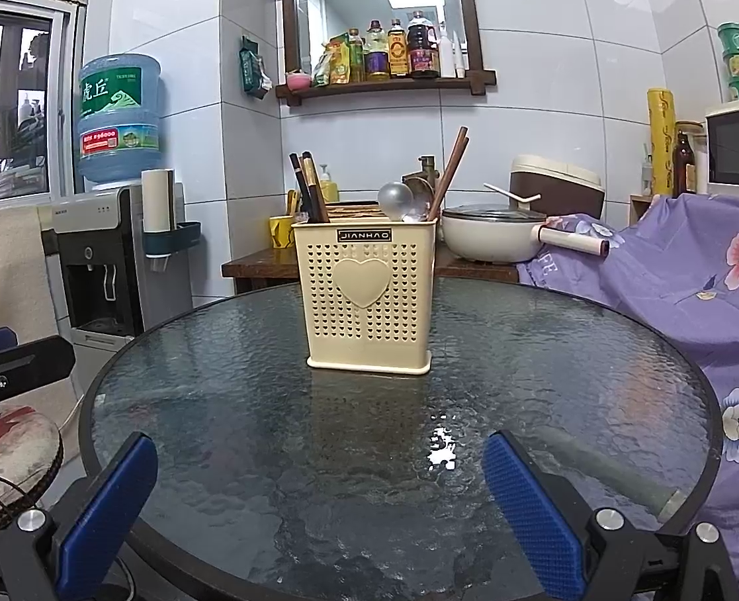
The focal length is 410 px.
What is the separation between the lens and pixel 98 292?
3.345ft

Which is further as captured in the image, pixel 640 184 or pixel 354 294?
pixel 640 184

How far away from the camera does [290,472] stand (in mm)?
276

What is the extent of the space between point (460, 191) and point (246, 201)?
2.368ft

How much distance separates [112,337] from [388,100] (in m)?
1.195

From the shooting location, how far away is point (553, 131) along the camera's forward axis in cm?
122.5

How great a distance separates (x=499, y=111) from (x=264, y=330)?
1.147 metres

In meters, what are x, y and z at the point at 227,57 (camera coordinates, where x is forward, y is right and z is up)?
(1.046, -0.411, 0.759)

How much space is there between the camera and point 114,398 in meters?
0.363

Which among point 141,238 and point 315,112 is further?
point 315,112

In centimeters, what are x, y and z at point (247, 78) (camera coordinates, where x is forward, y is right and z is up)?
(111.9, -36.7, 71.3)

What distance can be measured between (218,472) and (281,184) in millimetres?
1345

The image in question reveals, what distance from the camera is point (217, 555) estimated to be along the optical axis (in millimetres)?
191

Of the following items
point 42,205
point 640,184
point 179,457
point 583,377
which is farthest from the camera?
point 640,184

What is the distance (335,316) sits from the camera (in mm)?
428

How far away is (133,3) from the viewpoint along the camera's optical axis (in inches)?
39.32

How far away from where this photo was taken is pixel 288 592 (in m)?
0.172

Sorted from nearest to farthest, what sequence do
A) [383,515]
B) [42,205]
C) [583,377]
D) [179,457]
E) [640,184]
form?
[383,515]
[179,457]
[583,377]
[42,205]
[640,184]

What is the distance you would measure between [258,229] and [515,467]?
1322 millimetres

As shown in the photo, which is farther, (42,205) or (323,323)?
(42,205)

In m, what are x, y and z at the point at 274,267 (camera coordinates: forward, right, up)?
(1.084, -0.255, 0.090)

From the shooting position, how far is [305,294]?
42.7 cm

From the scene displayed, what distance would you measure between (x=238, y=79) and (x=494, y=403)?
1.220 meters
